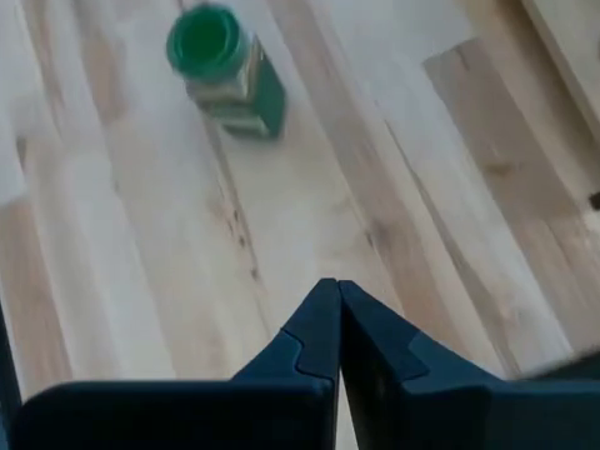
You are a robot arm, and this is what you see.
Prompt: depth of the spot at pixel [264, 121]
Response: 29 cm.

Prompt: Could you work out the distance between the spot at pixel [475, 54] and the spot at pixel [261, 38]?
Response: 17 cm.

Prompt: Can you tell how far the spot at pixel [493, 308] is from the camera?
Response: 27 cm.

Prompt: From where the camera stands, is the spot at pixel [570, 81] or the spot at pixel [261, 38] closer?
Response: The spot at pixel [570, 81].

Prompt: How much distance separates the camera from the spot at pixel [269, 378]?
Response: 6 cm.

